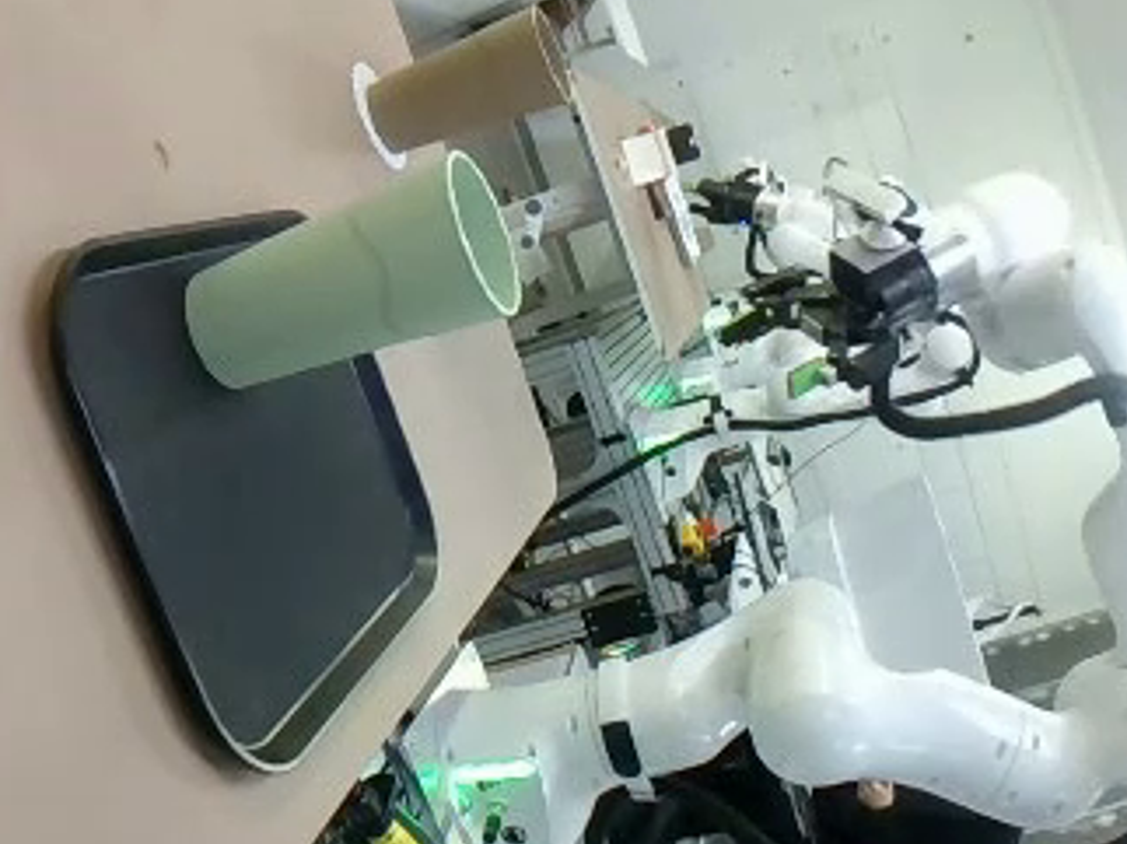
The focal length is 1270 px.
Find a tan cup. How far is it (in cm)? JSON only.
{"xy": [505, 75], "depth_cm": 96.8}
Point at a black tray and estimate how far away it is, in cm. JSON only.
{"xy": [271, 513], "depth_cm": 66.8}
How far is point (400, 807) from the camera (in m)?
0.95
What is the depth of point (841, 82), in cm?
495.0
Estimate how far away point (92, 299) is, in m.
0.55
